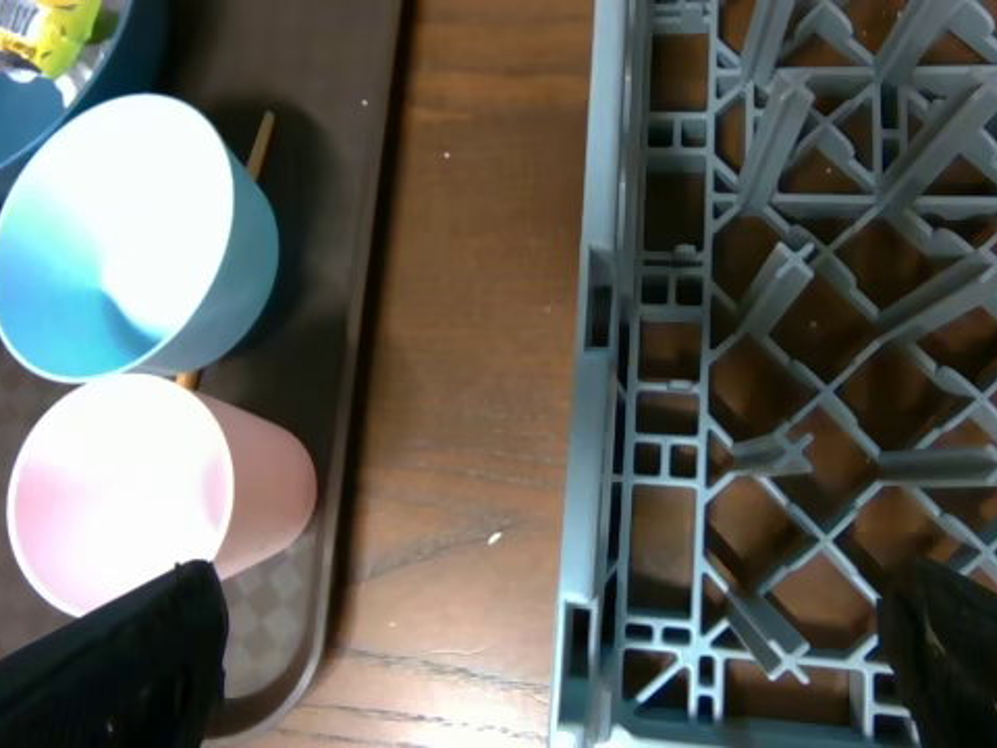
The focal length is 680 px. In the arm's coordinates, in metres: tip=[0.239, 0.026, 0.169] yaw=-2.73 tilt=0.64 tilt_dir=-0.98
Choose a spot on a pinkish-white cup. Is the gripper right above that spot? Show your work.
Pinkish-white cup: pixel (160, 481)
Spot straight below the gripper: (586, 568)
Offset right in the image ≈ -0.170 m
Offset up in the image ≈ 0.023 m
Image right, in the arm's axes = (cos(yaw), sin(yaw)) = (cos(-2.73), sin(-2.73)) = (-0.916, -0.400)
Image up, in the arm's axes = (-sin(yaw), cos(yaw)) = (0.400, -0.916)
Move = offset right × image right + offset up × image up = -0.170 × (-0.916, -0.400) + 0.023 × (0.400, -0.916) = (0.165, 0.047) m
New position = tip + move = (0.239, 0.026) + (0.165, 0.047) = (0.404, 0.073) m
Length of the move = √(0.165² + 0.047²) = 0.172 m
Lined up (within 0.02 m)? 0.172 ≥ 0.02, so no
